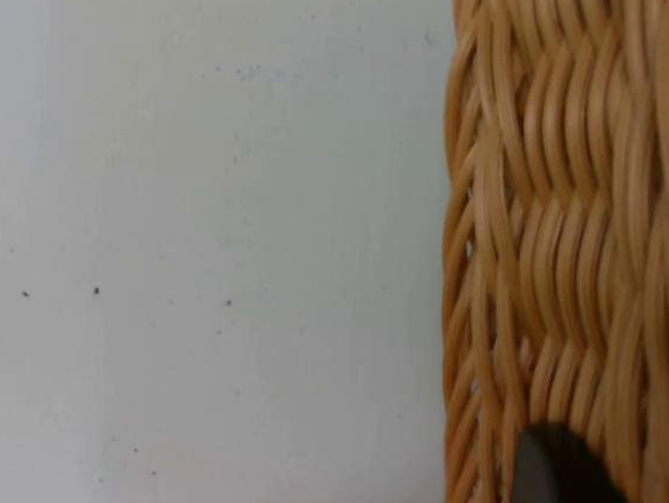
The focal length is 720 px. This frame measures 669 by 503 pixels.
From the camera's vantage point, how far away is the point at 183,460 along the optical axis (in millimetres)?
170

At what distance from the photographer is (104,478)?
16.1cm

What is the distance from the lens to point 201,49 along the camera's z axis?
0.167 m

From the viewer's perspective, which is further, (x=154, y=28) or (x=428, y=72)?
(x=428, y=72)

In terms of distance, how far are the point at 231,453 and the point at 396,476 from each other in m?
0.051

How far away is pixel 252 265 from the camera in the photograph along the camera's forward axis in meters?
0.176

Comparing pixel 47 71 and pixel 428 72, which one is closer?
pixel 47 71

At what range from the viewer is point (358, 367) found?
0.193 m

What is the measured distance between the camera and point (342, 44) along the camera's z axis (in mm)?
184

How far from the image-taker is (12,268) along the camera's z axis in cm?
14.9

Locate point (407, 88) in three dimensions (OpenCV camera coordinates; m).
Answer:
(0.019, -0.044, 0.195)

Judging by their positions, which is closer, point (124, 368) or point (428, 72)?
point (124, 368)

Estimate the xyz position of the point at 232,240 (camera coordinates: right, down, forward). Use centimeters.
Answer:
(-2.4, -0.3, 17.3)

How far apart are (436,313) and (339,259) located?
3.6 centimetres

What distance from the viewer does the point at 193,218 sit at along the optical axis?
168mm

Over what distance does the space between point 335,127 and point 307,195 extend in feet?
0.062

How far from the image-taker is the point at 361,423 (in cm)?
19.4

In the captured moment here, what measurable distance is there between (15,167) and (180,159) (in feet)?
0.113

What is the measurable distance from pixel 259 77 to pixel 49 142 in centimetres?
5.1

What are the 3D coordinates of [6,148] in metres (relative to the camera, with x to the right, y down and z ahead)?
(-0.066, -0.021, 0.147)

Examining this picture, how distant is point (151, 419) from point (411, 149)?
0.316 ft
